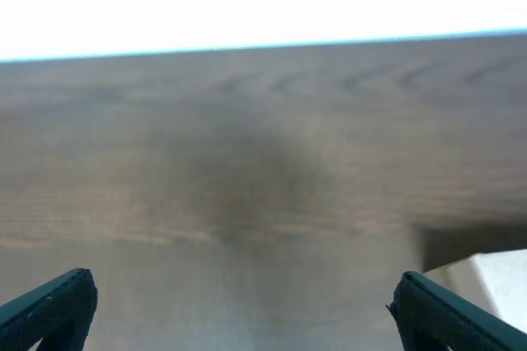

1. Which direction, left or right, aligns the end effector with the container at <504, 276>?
From what I can see, right.
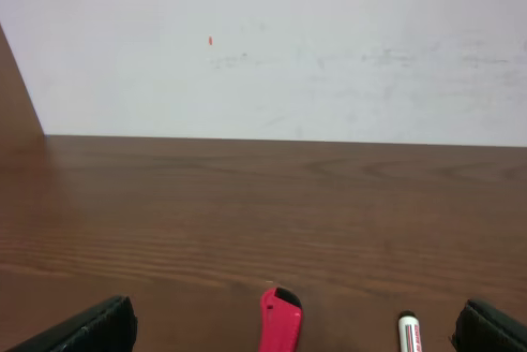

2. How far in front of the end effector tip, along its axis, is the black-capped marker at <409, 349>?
0.111 m or so.
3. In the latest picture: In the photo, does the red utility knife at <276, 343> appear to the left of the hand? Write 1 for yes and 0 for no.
1
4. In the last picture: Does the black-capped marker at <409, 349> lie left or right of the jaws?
Right!
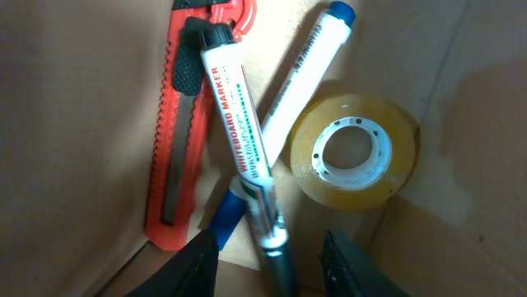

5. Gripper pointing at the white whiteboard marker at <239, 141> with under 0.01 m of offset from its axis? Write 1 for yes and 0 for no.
0
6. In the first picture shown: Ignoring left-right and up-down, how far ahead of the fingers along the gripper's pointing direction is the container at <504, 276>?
About 0.136 m along the axis.
